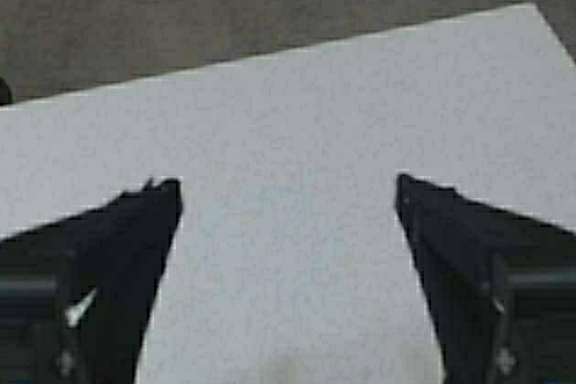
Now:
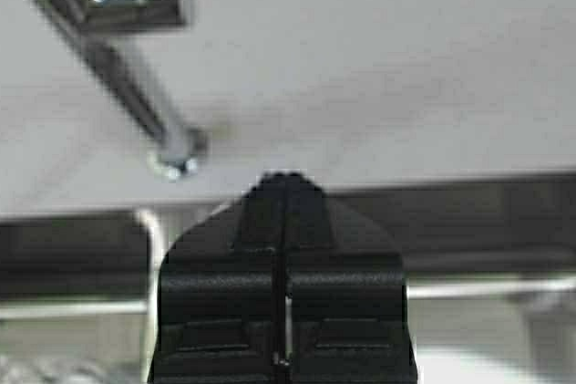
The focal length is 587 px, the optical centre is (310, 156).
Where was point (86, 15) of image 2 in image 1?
out of view
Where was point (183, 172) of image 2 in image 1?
out of view
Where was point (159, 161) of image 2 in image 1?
out of view
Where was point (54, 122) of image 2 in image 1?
out of view
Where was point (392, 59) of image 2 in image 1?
[316, 341]
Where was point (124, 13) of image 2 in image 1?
out of view
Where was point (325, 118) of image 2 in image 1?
out of view
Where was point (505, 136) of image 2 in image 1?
out of view
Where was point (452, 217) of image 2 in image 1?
out of view
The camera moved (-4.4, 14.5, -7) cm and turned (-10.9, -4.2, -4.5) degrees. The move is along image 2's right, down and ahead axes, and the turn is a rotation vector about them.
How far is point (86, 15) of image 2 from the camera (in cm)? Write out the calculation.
Match in image 1: out of view, so can't triangulate
Estimated depth ~ 35.4 cm
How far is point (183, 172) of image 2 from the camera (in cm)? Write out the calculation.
Match in image 1: out of view, so can't triangulate
Estimated depth ~ 51.3 cm
